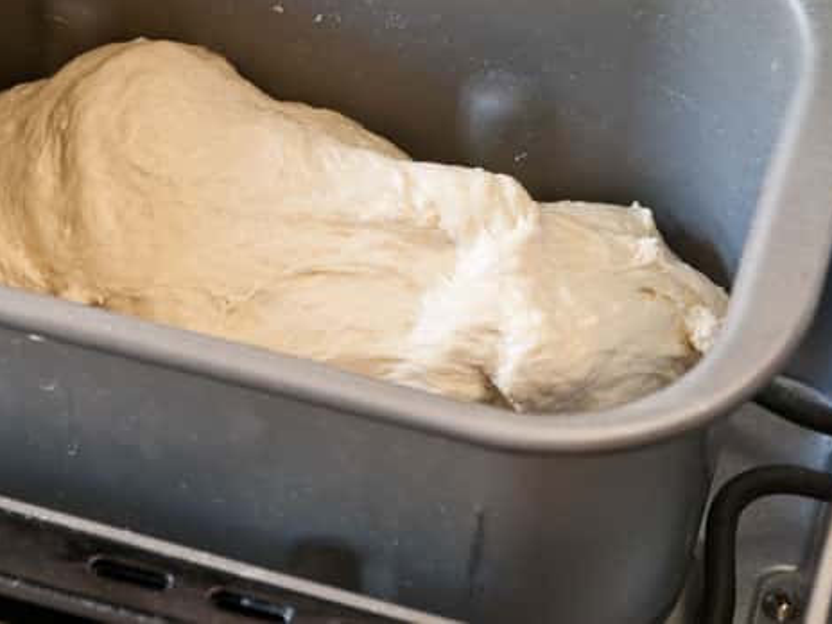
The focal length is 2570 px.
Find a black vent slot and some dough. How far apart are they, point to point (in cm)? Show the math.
Black vent slot: pixel (131, 572), depth ~ 46.3 cm
Dough: pixel (291, 234), depth ~ 52.6 cm
Gap across the image ~ 6.8 cm
Depth gap = 52.6 - 46.3 = 6.3 cm
Straight-line distance = sqrt(gap across the image**2 + depth gap**2) = sqrt(6.8**2 + 6.3**2) = 9.3 cm
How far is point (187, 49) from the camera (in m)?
0.56
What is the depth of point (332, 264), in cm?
52.0
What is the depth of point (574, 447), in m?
0.43
